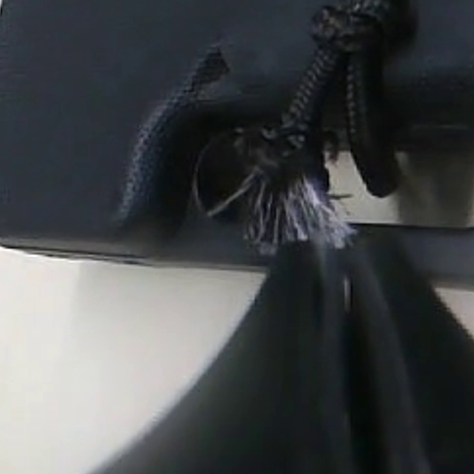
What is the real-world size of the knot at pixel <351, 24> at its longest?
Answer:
20 millimeters.
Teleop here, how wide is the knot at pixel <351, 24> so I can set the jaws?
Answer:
12 millimeters.
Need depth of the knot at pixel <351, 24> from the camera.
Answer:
221 millimeters.
